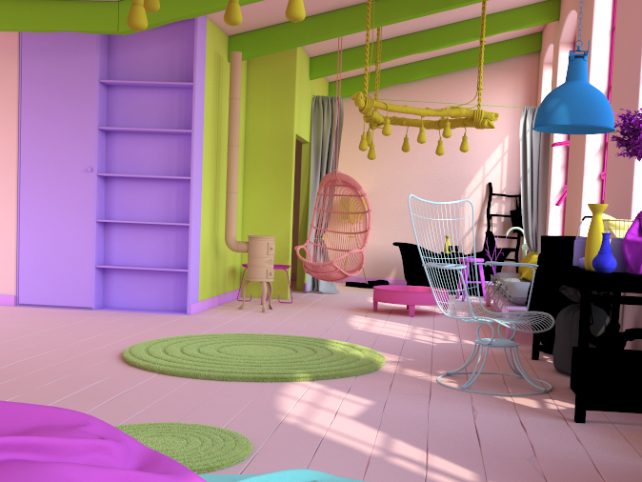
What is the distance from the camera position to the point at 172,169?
8.93 m

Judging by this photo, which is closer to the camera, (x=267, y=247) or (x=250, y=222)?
(x=267, y=247)

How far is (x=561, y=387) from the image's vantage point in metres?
5.48

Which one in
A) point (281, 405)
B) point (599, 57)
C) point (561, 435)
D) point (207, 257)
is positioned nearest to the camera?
point (561, 435)

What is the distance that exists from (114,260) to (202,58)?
2.29 m

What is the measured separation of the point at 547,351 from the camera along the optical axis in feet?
22.7

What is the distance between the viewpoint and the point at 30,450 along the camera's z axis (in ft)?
7.39

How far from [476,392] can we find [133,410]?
208cm

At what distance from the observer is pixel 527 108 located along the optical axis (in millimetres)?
11723

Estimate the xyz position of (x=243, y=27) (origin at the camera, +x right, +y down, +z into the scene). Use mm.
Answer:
(-855, -2371, 9588)

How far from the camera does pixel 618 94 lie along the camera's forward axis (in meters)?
7.14

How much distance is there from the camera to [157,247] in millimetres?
8972

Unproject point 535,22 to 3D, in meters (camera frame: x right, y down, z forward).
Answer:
(2.88, -2.92, 11.32)

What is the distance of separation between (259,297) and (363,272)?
3.42 metres

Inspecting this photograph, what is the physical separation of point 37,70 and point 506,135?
7507 mm

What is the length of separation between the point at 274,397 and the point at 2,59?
18.7ft

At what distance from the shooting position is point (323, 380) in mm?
5433

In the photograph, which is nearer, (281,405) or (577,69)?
(281,405)

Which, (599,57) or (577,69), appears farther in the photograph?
(599,57)

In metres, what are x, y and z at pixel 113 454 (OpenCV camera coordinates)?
(-0.60, 0.62, 2.45)

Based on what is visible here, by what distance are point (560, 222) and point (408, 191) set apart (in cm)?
314

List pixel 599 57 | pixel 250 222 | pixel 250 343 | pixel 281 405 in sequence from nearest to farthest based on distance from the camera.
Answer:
1. pixel 281 405
2. pixel 250 343
3. pixel 599 57
4. pixel 250 222

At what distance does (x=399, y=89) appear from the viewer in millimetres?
13771
